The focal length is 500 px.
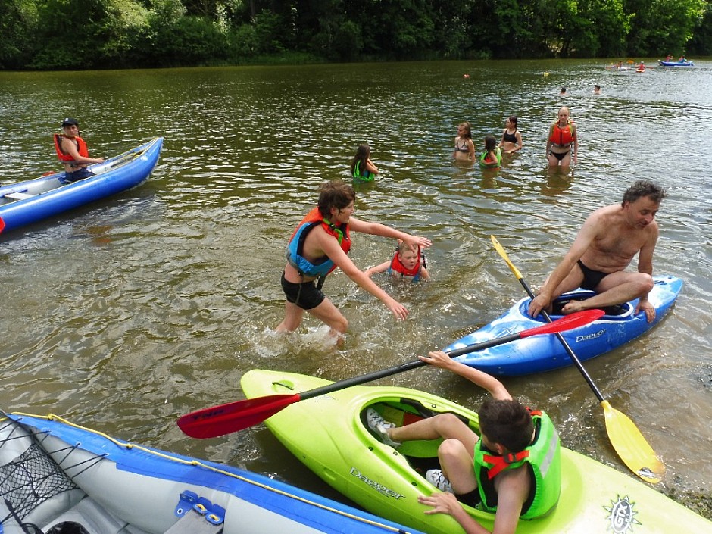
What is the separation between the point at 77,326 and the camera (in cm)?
480

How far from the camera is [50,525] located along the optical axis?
8.71 ft

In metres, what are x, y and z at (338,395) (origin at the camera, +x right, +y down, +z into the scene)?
(-0.12, 0.88, 3.48)

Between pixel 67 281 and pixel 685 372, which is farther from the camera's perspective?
pixel 67 281

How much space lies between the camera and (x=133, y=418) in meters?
3.72

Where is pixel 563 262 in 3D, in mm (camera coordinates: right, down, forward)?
(1771, -39, 4312)

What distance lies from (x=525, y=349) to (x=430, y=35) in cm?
3846

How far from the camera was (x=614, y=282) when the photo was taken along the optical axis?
179 inches

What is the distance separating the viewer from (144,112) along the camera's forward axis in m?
15.7

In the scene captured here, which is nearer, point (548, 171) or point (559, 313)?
point (559, 313)

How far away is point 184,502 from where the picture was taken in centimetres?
262

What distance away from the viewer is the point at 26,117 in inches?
594

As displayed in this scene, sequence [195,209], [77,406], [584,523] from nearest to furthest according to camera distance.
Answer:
[584,523]
[77,406]
[195,209]

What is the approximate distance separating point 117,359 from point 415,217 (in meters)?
4.59

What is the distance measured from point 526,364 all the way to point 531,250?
2.68 m

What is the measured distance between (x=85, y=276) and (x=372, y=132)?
8913 mm

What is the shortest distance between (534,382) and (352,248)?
10.0ft

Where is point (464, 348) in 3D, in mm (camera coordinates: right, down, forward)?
(799, 596, 3711)

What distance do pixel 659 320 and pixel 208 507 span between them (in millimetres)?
4425

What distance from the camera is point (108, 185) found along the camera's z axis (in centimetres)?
805

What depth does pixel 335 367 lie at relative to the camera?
4344mm

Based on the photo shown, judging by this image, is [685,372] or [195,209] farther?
[195,209]

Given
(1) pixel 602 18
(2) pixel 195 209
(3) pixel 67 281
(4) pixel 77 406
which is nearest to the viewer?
(4) pixel 77 406
